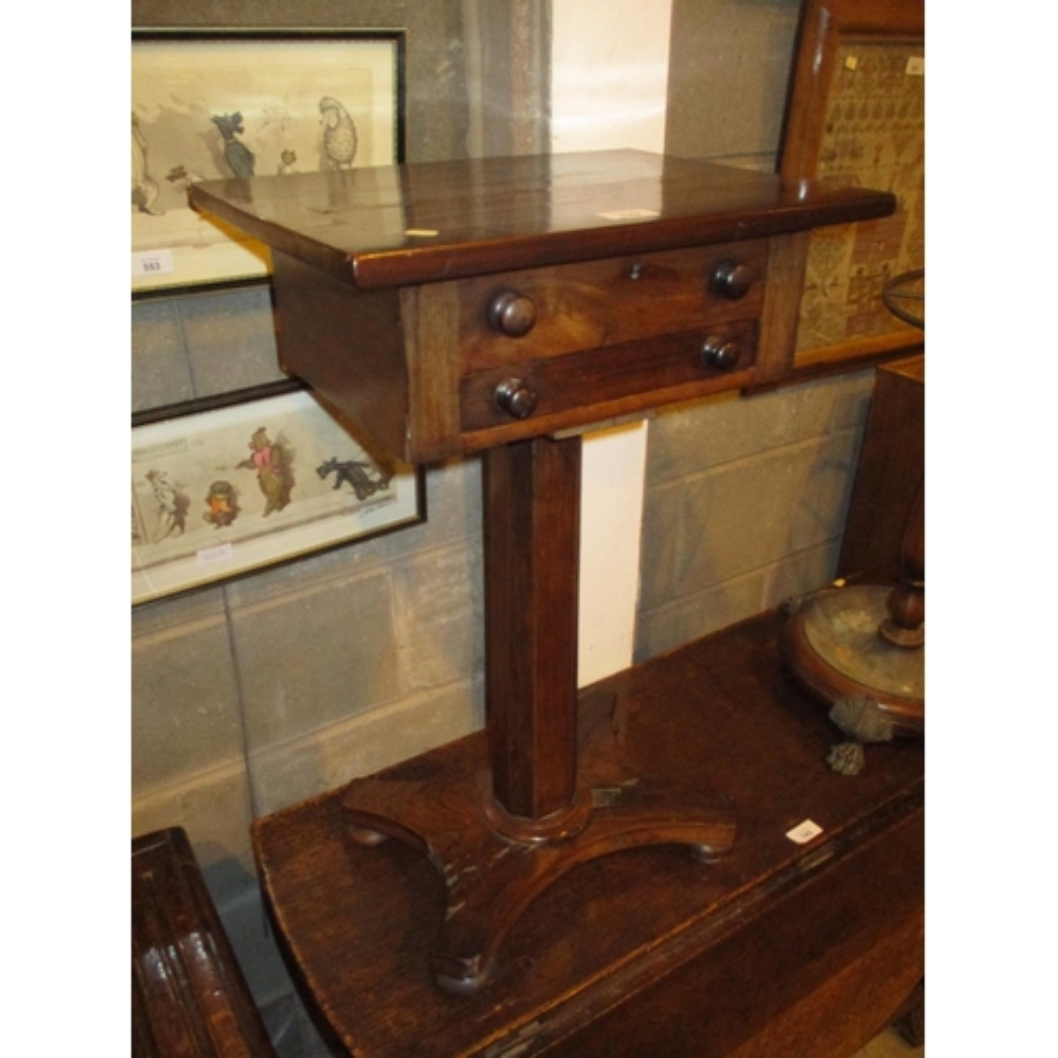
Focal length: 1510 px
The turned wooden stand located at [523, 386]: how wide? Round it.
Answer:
40 centimetres
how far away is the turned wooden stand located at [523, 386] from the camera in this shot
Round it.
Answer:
117 centimetres
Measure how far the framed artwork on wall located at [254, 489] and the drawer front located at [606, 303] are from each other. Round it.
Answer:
49 centimetres
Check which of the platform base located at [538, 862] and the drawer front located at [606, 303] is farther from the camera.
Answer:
the platform base
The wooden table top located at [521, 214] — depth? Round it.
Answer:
117 centimetres
